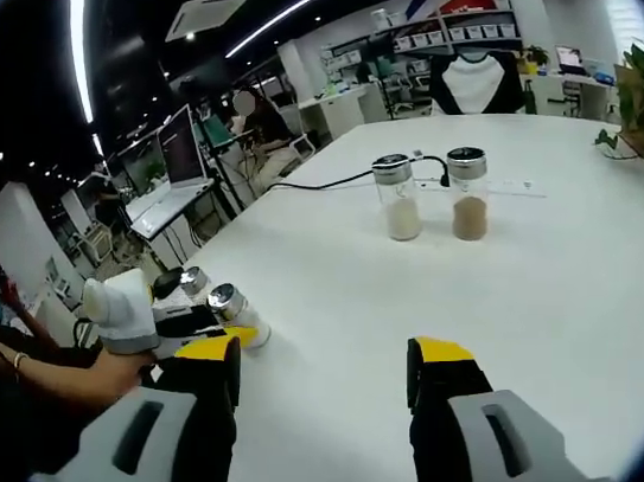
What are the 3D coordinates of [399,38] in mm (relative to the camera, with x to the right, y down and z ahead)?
(1467, -3806, 3396)

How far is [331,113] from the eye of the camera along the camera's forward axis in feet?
10.351

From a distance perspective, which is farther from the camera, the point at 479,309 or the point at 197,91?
the point at 197,91

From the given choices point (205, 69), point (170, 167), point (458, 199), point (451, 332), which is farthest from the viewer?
point (205, 69)

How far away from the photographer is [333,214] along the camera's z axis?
510 mm

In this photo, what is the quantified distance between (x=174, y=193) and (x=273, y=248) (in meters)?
0.547

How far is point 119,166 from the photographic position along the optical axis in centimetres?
303.4

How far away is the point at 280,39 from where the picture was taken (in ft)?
14.431

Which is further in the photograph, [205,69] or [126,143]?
[126,143]

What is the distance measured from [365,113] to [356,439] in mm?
3935

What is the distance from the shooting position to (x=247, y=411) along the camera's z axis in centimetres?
23.0

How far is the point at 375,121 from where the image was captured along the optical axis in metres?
3.574

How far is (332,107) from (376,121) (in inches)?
34.17

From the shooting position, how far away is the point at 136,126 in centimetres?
336.0

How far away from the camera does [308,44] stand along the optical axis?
4.477 m

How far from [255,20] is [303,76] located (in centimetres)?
198.3

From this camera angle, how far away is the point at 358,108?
3188 millimetres

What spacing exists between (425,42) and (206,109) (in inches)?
161.13

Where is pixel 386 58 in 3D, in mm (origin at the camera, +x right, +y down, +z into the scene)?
(928, -2616, 2808)

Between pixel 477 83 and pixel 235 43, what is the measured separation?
4901 mm

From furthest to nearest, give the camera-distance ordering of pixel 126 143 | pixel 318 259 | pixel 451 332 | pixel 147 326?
pixel 126 143
pixel 318 259
pixel 451 332
pixel 147 326

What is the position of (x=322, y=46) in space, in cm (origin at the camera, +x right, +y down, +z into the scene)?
(-0.3, -434.9, 436.5)

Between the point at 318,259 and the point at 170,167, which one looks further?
the point at 170,167
